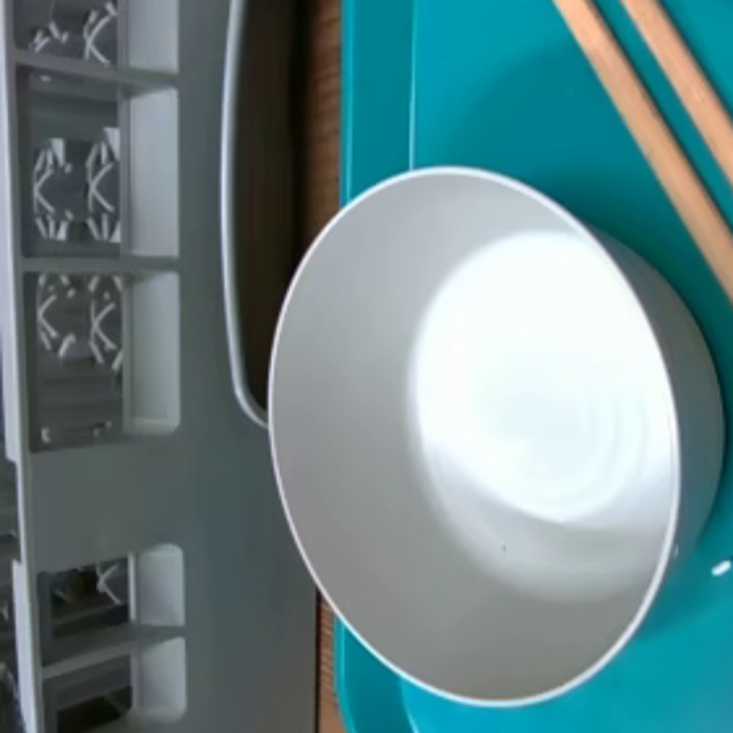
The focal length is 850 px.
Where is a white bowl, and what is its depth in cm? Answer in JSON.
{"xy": [496, 395], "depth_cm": 23.6}
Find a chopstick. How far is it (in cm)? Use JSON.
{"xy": [684, 186], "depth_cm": 19.1}
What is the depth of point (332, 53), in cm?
27.2
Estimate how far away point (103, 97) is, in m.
0.240
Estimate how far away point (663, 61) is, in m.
0.191
